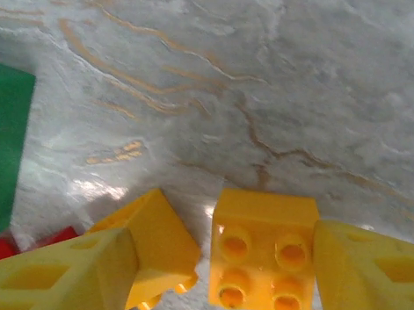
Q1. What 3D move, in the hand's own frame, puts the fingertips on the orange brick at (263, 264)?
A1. 1.2 centimetres to the right, then 1.1 centimetres down, then 0.2 centimetres forward

